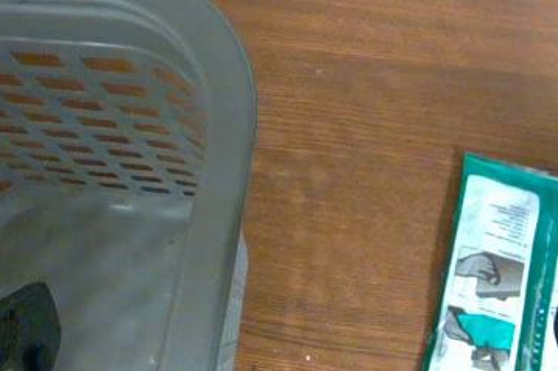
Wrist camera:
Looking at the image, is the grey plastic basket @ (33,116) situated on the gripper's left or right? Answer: Left
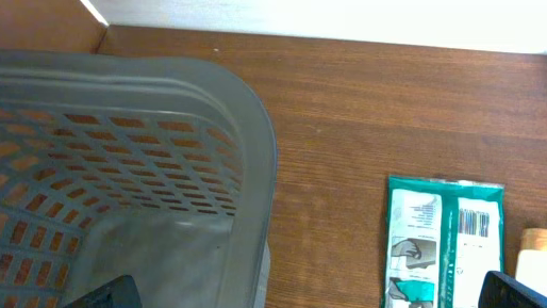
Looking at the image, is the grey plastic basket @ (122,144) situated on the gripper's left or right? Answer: Left
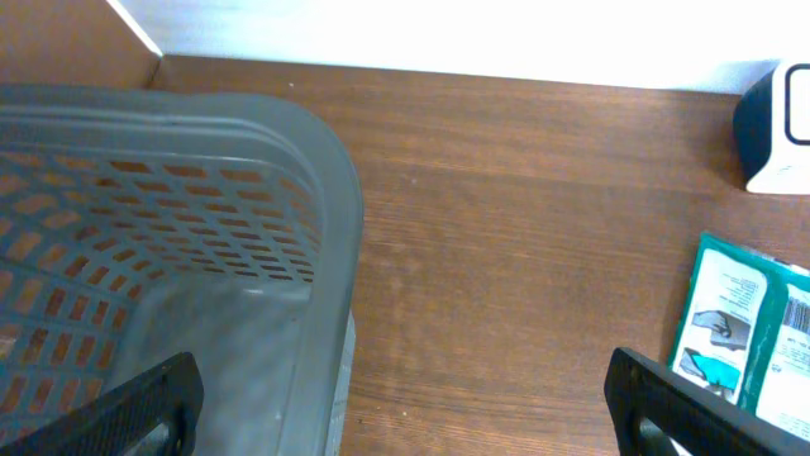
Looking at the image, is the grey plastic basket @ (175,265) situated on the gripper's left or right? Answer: Left
